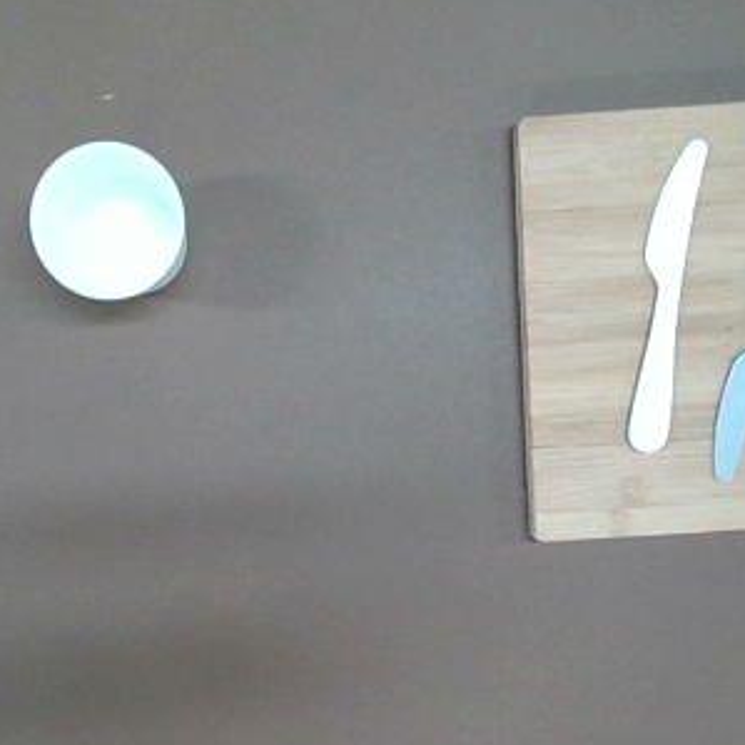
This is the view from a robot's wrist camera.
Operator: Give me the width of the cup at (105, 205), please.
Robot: 7.7 cm
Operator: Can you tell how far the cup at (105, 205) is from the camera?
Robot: 51.6 cm
